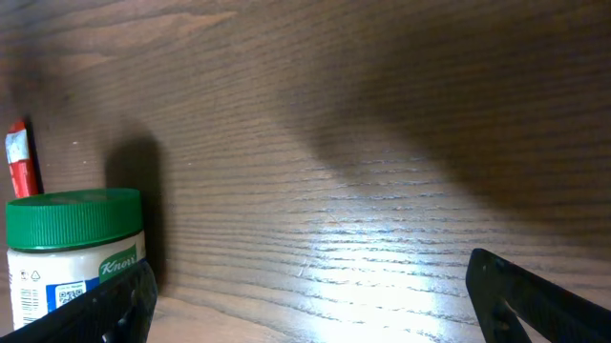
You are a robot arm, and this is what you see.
(1) My fingers vs the jar: how far apart, left to right? Report lengths in centimetres. Tell me briefly.
Solution: For the jar: 12.0 centimetres left.
(2) In the direction the gripper is pointing, how far off is the jar? Report lengths in centimetres. Tell me briefly.
Solution: Close to 6.0 centimetres.
